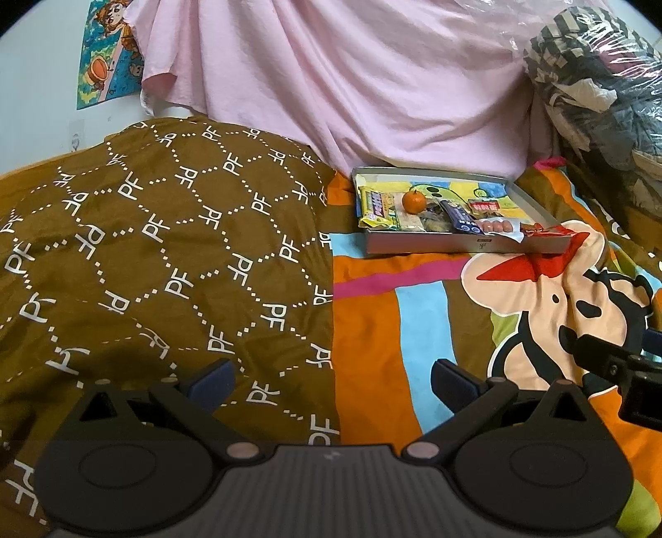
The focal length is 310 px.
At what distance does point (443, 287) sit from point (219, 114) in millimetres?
484

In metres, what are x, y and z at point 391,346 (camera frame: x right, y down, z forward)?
(0.060, 0.061, 0.306)

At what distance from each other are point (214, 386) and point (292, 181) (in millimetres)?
364

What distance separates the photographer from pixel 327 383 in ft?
0.819

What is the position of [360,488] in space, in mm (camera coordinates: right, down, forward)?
(5, 38, 49)

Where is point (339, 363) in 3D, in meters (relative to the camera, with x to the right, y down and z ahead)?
(0.006, 0.070, 0.278)

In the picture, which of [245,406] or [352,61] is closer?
[245,406]

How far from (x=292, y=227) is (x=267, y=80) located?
319mm

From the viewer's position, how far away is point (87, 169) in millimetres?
262

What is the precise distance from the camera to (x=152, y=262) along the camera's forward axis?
0.870 feet

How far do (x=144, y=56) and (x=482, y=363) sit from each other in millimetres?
766

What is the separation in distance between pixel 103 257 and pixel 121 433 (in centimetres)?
24.1

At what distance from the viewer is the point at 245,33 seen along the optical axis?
41.0cm

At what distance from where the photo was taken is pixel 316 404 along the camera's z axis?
0.746 feet

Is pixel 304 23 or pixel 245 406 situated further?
pixel 304 23

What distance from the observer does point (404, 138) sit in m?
0.548

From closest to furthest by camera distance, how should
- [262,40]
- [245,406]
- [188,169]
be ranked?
[245,406] → [188,169] → [262,40]

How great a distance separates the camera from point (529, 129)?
22.51 inches

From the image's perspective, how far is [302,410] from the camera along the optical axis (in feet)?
0.729

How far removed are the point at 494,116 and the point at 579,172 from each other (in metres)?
0.233

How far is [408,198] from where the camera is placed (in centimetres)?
41.6

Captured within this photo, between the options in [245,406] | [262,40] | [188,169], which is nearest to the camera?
[245,406]
